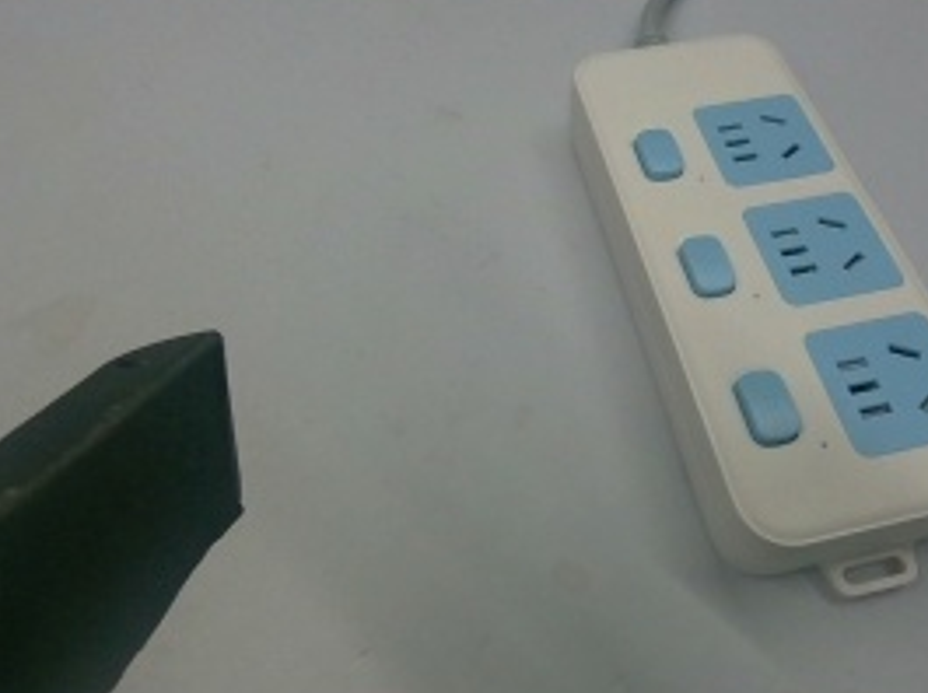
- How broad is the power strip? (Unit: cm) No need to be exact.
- approximately 7cm
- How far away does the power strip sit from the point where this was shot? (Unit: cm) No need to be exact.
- approximately 19cm
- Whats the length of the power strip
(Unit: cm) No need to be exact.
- approximately 17cm
